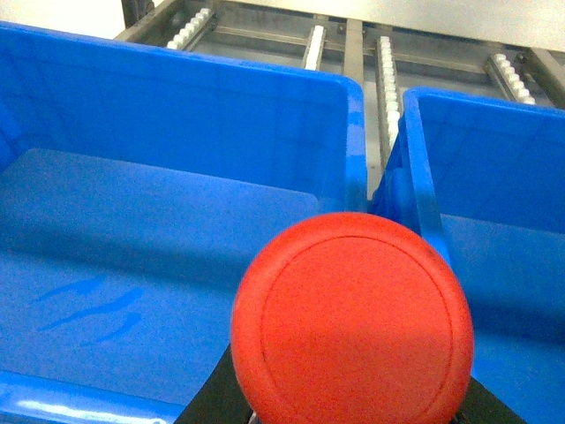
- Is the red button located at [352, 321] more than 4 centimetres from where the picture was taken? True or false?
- True.
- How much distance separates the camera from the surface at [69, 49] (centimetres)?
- 35.1 centimetres.
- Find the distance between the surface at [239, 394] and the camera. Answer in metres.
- 0.066 metres.
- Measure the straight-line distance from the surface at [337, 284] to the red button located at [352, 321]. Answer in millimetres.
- 7 millimetres.
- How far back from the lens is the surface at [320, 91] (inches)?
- 13.6 inches.
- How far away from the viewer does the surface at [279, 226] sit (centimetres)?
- 41.2 centimetres.
